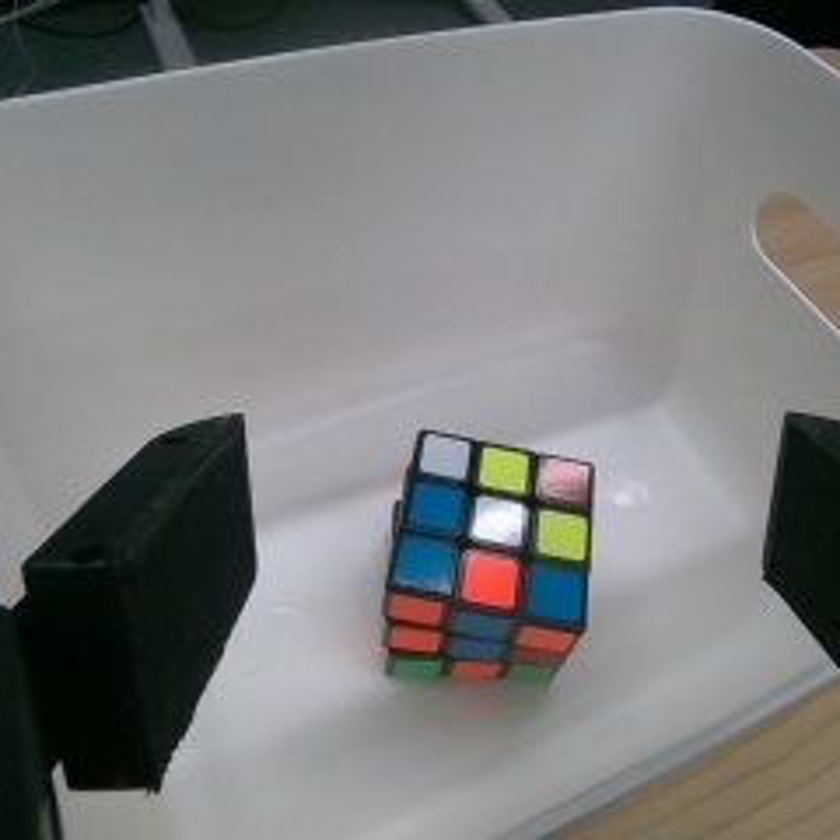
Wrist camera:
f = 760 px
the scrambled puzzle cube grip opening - 2.2 inches.
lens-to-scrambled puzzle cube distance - 8.6 inches.
